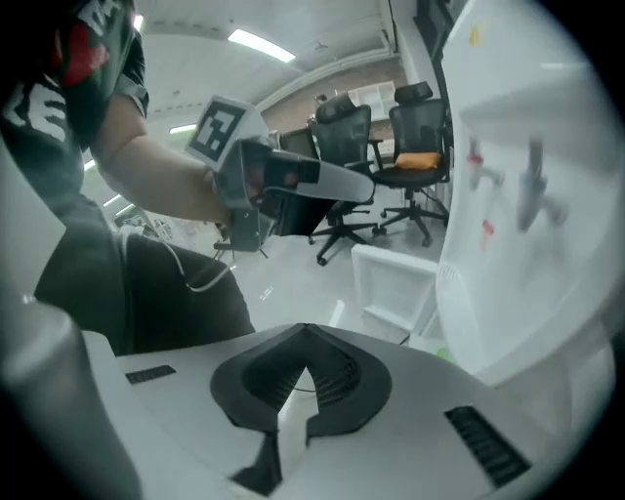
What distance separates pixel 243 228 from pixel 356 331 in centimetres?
74.8

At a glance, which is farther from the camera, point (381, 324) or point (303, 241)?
point (303, 241)

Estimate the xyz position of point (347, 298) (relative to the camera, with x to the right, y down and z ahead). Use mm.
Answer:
(212, 280, 844)

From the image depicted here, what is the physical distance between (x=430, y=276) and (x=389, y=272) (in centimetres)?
15.0

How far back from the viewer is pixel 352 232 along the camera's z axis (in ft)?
3.70

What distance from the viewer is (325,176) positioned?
0.397 ft

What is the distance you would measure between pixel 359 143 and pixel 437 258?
982 mm

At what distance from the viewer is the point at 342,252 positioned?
3.865 feet

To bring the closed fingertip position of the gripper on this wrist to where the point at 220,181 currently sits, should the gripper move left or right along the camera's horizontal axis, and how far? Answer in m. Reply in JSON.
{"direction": "left", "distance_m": 0.079}

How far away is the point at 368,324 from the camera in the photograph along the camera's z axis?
0.68m

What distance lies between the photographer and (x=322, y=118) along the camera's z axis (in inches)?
37.50

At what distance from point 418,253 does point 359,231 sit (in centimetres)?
55.3

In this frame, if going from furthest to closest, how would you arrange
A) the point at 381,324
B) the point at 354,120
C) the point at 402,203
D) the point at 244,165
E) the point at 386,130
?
the point at 386,130 > the point at 402,203 > the point at 354,120 > the point at 381,324 > the point at 244,165

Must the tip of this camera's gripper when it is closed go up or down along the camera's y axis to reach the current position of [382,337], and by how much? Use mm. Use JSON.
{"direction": "down", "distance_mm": 358}

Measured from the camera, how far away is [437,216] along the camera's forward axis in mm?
1055

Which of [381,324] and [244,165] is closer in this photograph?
[244,165]

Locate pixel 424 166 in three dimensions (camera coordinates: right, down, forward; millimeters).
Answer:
(861, -648, 875)

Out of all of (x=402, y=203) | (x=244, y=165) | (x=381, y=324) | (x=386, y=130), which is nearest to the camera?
(x=244, y=165)

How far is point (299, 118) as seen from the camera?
109.61 inches

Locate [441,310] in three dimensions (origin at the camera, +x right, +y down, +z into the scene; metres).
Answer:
(0.262, 0.118, 0.228)

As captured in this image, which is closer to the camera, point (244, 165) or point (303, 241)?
point (244, 165)

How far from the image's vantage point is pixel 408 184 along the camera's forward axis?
32.49 inches

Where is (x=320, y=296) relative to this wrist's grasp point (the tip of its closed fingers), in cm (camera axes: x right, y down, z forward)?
(6.6, 23.6, 81.4)

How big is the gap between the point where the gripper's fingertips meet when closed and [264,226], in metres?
0.11

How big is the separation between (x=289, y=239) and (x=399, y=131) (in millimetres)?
1543

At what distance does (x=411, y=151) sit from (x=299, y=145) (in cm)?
98.5

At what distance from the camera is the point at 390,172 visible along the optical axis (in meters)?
1.02
